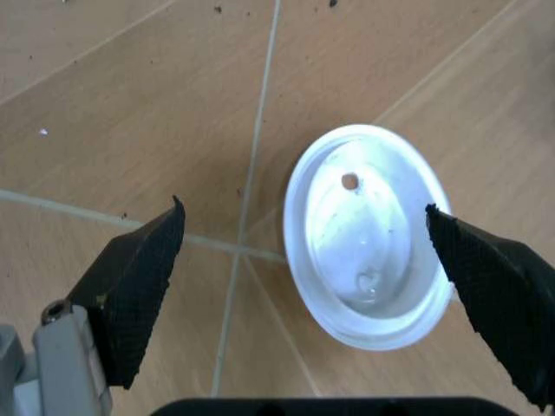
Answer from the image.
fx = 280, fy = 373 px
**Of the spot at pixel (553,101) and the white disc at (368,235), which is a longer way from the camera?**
spot at pixel (553,101)

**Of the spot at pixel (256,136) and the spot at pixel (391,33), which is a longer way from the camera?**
spot at pixel (391,33)

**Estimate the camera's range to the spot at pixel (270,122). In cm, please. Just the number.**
20.6

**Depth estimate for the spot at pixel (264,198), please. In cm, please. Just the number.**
19.3

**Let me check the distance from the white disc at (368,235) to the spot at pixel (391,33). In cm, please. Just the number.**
14.0

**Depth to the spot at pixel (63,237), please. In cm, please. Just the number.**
16.9

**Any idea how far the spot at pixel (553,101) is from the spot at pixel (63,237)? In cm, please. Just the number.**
37.5

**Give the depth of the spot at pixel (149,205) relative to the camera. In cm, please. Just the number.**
18.0

